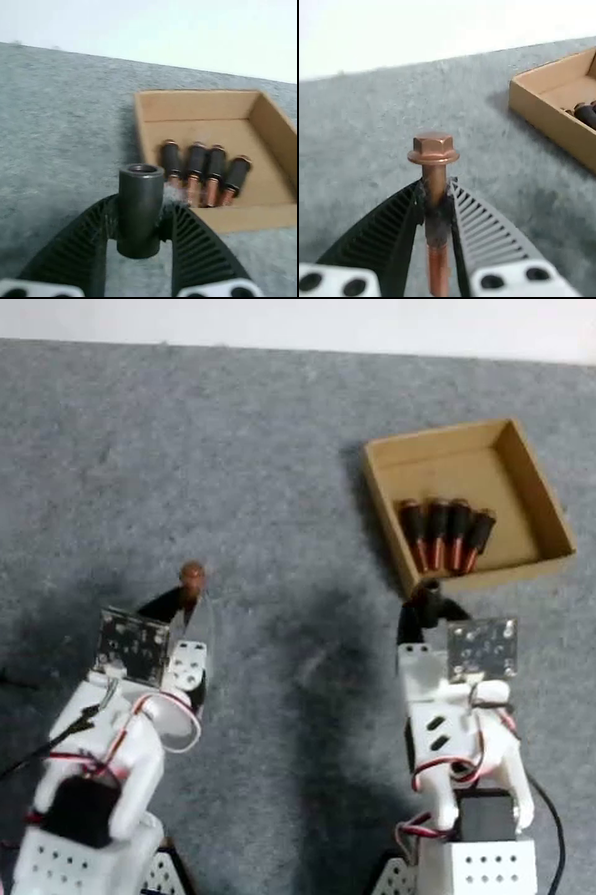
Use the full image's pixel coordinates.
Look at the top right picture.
For the cardboard box near (560, 127) versus the copper bolt near (433, 156), the deeper object is the cardboard box.
The range offset of pixel (332, 192) beyond pixel (490, 271) is 18.6 centimetres.
Pixel (450, 79) has a depth from the camera of 42.2 centimetres.
The straight-line distance between the copper bolt near (433, 156) and the cardboard box near (560, 127) is 21.7 centimetres.
Pixel (397, 200) lies at roughly 11.8 centimetres from the camera.
Along the camera's viewing axis, pixel (516, 270) is 7.8 centimetres out.
